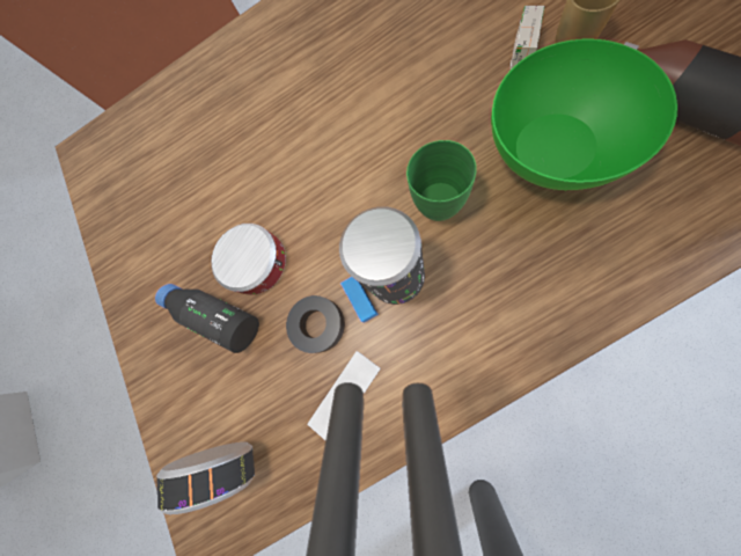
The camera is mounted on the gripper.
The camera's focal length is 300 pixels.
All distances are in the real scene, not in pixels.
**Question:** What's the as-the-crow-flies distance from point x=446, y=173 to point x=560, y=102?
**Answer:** about 15 centimeters

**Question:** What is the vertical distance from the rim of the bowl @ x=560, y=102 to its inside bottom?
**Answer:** about 6 centimeters

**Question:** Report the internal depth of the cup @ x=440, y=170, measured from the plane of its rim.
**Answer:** about 7 centimeters

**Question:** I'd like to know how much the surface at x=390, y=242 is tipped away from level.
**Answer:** about 0 degrees

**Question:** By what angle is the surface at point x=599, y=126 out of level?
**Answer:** about 40 degrees

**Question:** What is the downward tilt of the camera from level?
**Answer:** about 73 degrees

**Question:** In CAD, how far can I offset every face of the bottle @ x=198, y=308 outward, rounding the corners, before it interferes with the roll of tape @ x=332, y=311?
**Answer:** about 4 centimeters

